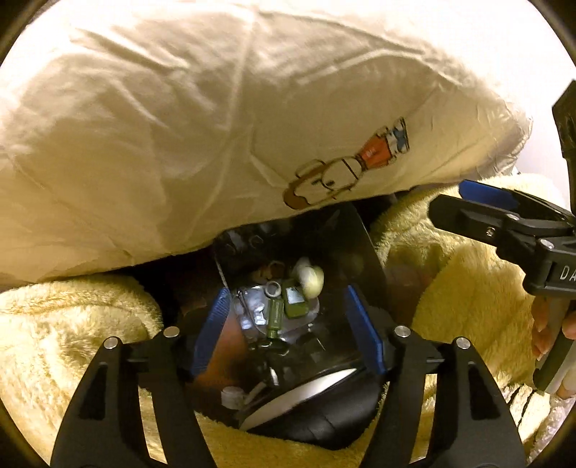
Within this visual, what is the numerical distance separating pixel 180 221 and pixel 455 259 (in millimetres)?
297

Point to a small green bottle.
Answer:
(275,317)

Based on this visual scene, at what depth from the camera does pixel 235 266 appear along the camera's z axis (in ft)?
0.807

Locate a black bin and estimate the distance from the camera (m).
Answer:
(355, 248), 0.297 m

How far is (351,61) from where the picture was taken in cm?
8.0

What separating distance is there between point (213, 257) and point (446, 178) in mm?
368

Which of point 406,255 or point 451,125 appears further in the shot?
point 406,255

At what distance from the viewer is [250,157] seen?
119mm

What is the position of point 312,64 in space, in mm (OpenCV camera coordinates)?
(11, -74, 77)

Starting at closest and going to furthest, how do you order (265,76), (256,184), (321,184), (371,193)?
(265,76)
(256,184)
(321,184)
(371,193)

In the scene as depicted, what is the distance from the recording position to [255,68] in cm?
7.2

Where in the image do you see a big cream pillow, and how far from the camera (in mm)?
(179,126), 81 mm

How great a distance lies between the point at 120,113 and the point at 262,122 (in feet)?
0.220

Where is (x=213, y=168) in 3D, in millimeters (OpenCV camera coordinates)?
(-42, -35, 114)

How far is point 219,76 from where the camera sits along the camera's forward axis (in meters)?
0.069

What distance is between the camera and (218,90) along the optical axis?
2.92 inches

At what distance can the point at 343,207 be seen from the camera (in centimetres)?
30.6

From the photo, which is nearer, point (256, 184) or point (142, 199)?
point (142, 199)

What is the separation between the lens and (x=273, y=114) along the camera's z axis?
97mm

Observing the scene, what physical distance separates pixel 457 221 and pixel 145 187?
167 mm

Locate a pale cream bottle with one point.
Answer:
[311,281]
